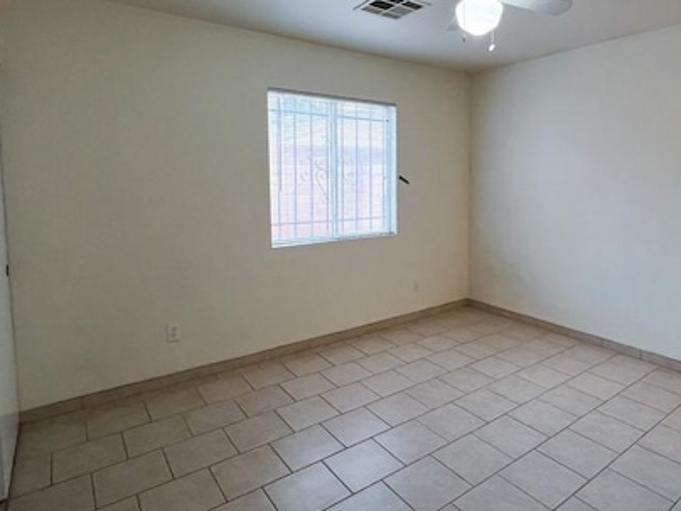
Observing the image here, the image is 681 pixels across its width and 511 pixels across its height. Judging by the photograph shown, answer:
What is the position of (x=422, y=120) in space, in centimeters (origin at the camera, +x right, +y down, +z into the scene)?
(80, -131, 415)

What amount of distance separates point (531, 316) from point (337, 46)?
2.97 m

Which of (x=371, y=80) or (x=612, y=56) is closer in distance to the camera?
(x=612, y=56)

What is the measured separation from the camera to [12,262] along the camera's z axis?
277 cm

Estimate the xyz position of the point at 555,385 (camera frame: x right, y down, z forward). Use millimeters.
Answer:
(1472, 873, 2972)

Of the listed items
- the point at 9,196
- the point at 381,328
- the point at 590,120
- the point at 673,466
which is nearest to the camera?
the point at 673,466

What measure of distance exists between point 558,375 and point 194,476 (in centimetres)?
236

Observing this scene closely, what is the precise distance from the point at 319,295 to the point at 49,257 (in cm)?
182

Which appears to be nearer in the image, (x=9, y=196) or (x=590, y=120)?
(x=9, y=196)

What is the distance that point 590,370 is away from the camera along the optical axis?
315 centimetres

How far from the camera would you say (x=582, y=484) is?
205 centimetres

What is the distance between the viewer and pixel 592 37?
3.04m

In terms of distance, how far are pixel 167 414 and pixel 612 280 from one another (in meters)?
3.30

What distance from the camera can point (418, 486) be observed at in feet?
7.00

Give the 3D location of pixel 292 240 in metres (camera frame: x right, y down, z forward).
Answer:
(-0.36, -0.14, 3.70)

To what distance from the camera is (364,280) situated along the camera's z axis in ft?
13.3

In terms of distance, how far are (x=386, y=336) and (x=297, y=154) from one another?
5.79ft

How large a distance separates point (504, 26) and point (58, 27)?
9.03 feet

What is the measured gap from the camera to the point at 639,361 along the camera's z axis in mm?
3247

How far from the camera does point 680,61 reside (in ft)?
8.95

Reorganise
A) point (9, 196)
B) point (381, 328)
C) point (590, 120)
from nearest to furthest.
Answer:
point (9, 196) → point (590, 120) → point (381, 328)

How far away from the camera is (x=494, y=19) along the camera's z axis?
1.87 m

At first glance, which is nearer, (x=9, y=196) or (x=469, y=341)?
(x=9, y=196)
